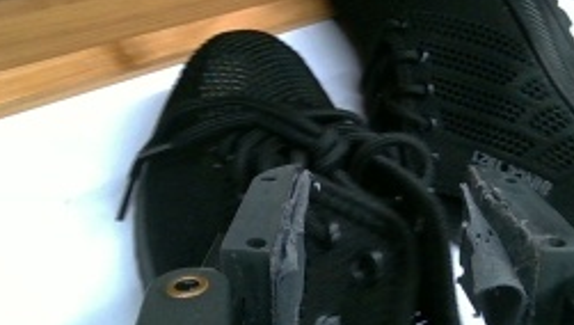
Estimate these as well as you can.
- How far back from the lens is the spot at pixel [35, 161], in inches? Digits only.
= 9.6
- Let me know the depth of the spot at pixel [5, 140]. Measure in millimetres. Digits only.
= 247
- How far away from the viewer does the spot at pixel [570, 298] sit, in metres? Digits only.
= 0.071
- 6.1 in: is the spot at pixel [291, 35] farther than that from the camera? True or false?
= True.
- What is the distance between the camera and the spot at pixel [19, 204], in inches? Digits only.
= 9.0
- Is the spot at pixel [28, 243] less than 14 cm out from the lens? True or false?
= False.
